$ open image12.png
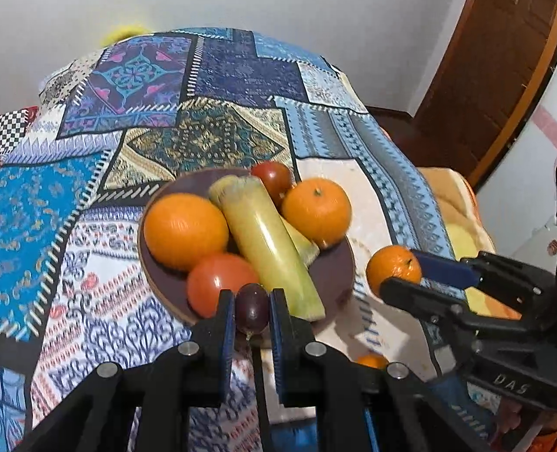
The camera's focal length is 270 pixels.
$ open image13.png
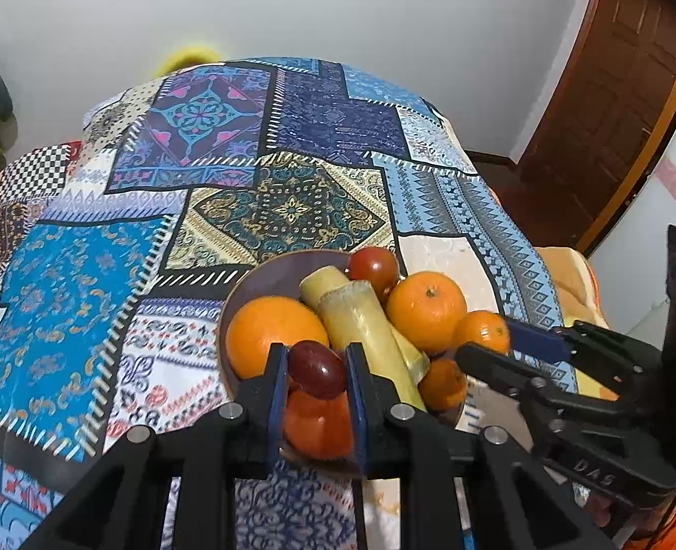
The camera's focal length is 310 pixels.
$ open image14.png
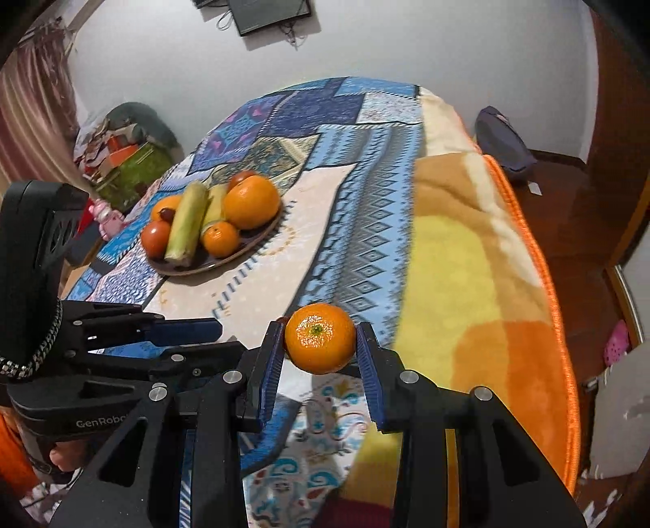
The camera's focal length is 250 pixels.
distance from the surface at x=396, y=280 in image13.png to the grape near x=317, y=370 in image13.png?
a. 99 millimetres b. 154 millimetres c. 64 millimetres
b.
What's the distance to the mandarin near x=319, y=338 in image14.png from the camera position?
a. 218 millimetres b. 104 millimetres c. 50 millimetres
b.
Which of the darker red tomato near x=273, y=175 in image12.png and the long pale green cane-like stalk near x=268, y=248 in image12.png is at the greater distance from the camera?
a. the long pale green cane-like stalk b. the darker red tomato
b.
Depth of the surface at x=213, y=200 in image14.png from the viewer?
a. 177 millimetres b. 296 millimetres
b.
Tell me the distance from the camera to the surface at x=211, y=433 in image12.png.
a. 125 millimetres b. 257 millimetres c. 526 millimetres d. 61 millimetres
a.
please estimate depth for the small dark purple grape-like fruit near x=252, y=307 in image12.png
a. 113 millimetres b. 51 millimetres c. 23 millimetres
a.
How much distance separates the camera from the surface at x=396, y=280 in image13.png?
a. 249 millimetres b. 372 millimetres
a.
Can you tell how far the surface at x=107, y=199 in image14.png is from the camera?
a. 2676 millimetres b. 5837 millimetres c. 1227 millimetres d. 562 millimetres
c.
